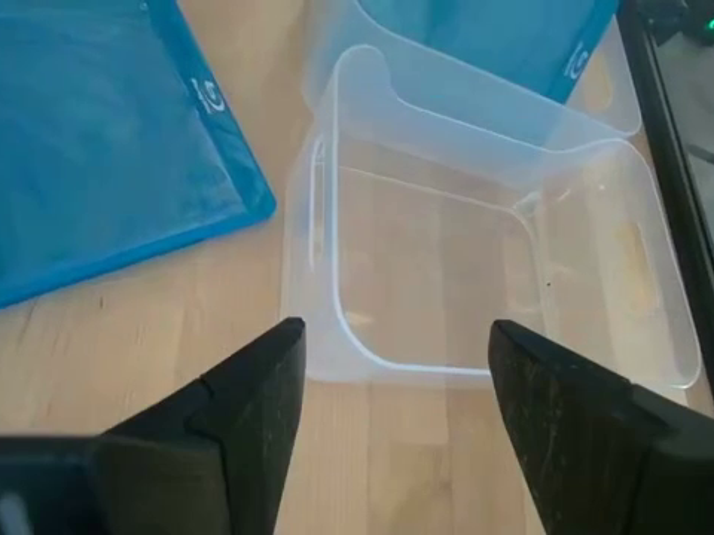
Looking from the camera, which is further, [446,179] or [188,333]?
[446,179]

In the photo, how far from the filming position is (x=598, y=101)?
1.436ft

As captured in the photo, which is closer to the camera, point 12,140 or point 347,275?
point 12,140

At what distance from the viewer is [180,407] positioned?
0.217 feet

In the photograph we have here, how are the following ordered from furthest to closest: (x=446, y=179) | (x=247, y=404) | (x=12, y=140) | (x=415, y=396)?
(x=446, y=179) → (x=415, y=396) → (x=12, y=140) → (x=247, y=404)

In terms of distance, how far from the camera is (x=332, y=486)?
8.63 inches

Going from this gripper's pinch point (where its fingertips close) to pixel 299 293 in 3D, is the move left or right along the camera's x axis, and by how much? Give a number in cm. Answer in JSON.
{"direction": "left", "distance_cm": 3.7}

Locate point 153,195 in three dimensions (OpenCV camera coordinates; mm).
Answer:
(-94, -33, 220)

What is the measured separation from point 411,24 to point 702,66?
338.0cm

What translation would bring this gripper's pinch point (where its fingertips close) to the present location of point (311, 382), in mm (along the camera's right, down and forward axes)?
(-30, 37, 122)

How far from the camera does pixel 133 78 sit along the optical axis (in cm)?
23.5

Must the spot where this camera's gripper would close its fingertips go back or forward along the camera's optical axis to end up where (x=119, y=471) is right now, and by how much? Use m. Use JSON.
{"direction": "back", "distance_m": 0.072}

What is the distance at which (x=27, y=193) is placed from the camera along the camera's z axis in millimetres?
196

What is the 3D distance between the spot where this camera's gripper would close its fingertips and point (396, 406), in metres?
0.148

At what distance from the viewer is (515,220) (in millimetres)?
333

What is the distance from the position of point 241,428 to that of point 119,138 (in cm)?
20.0

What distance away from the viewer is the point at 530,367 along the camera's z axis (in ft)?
0.286

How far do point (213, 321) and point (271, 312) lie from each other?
0.028 meters

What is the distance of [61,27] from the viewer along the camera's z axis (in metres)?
0.227

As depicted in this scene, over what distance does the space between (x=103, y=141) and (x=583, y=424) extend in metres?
0.224

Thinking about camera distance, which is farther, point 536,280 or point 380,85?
point 536,280

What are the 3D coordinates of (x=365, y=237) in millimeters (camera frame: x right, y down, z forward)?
(4, -17, 274)

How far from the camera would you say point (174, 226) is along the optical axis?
0.723 feet

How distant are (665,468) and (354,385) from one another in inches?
7.52

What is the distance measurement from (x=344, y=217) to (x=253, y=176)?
5.6cm

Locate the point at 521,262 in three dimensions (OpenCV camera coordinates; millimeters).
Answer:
(109, -3, 323)

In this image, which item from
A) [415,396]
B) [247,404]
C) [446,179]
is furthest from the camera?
[446,179]
